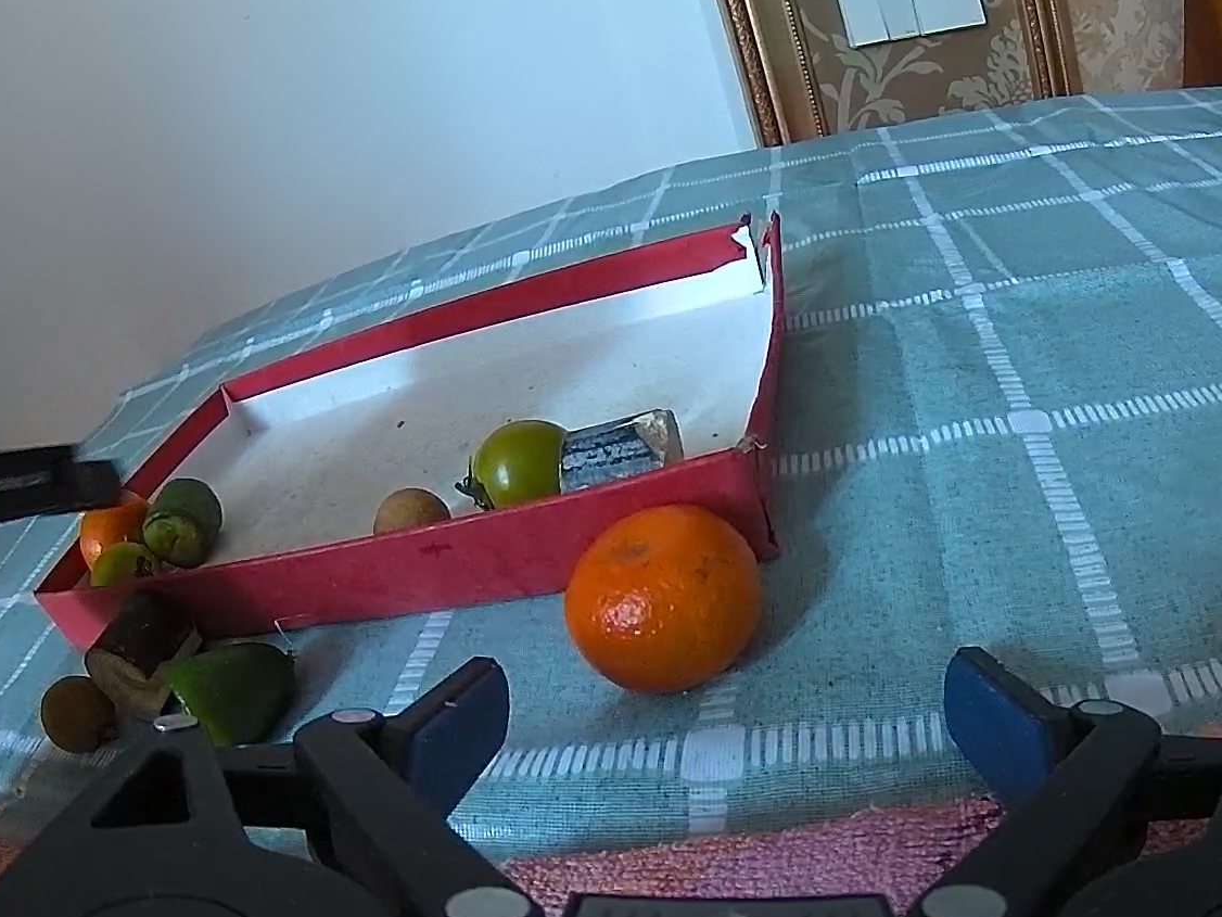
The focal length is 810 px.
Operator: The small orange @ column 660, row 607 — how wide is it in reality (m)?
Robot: 0.044 meters.
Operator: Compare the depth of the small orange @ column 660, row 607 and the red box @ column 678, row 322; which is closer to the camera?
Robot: The small orange.
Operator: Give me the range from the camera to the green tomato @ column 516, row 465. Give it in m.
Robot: 0.238 meters.
